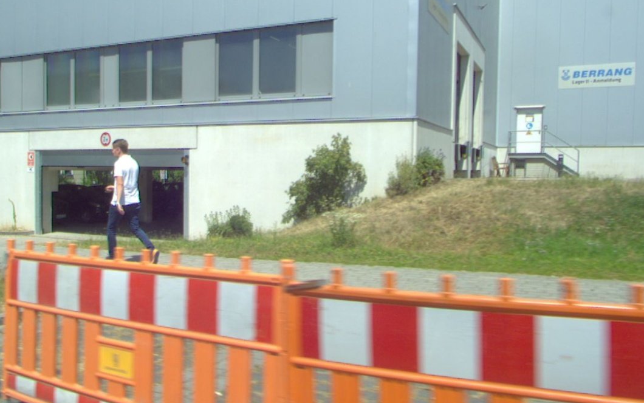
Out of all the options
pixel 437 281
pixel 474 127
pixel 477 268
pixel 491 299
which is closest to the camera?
pixel 491 299

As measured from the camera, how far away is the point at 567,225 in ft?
35.6

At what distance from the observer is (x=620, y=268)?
27.3 feet

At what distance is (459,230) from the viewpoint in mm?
11153

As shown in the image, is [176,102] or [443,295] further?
[176,102]

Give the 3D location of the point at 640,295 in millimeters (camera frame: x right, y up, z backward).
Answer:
(3395, -971, -7120)

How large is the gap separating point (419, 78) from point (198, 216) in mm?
6680

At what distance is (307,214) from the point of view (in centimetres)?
1406

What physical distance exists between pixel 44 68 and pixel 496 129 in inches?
848

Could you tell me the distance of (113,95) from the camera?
17.1 m

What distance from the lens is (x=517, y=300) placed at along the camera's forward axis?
6.75 metres

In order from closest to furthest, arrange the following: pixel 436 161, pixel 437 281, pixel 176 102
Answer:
1. pixel 437 281
2. pixel 436 161
3. pixel 176 102

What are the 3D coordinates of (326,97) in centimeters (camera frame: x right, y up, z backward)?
(8, 244, -1474)

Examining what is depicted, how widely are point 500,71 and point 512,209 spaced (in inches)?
821

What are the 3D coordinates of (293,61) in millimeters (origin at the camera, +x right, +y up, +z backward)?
(-751, 3438, -15175)

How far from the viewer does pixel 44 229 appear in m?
18.6

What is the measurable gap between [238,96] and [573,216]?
27.7 ft

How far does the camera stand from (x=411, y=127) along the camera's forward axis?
46.0ft

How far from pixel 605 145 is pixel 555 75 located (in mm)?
3790

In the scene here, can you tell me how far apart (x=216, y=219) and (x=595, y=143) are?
21.0 metres

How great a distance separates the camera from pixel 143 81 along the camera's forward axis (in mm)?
16776

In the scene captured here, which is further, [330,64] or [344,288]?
[330,64]

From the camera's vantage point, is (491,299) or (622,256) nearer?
(491,299)
